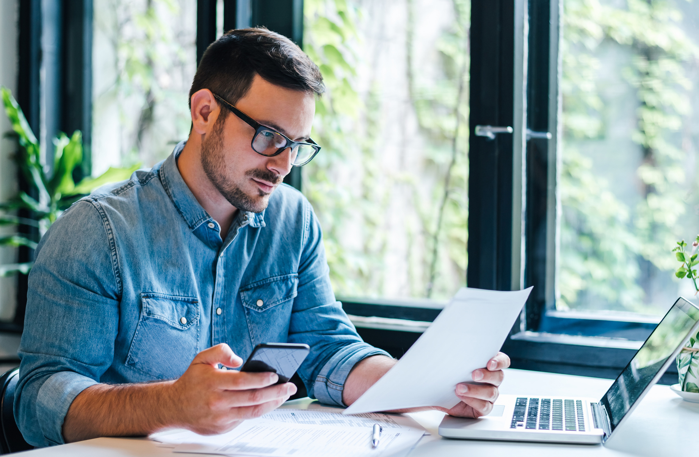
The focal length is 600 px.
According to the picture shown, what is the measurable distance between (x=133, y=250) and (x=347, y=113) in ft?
3.41

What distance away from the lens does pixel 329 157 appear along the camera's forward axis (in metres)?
2.05

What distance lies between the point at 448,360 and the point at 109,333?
605 mm

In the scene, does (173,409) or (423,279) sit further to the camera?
(423,279)

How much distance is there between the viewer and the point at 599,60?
1630mm

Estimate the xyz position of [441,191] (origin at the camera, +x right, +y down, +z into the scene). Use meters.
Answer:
(0.28, -0.11, 1.84)

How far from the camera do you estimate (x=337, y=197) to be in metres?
2.04

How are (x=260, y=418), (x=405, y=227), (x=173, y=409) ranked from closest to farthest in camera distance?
(x=173, y=409), (x=260, y=418), (x=405, y=227)

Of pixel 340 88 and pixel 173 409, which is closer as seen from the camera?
pixel 173 409

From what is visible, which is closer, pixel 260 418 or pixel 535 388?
pixel 260 418

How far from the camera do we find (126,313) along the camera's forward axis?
1.13m

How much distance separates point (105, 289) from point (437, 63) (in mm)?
1202

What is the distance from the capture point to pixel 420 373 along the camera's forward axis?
940mm

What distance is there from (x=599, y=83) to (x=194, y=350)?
1262mm

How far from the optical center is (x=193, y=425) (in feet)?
2.90

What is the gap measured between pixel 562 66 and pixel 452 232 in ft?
1.86

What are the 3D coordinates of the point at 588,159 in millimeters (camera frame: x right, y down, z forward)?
(663, -192, 1651)

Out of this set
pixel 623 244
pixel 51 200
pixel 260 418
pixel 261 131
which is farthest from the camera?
pixel 51 200

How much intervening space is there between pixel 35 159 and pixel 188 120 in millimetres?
617

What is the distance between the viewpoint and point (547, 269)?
5.51 feet

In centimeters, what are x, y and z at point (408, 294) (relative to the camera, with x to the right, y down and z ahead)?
(19, 21, 191)

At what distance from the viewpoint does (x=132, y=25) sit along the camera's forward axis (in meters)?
2.53

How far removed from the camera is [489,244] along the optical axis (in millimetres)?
1665
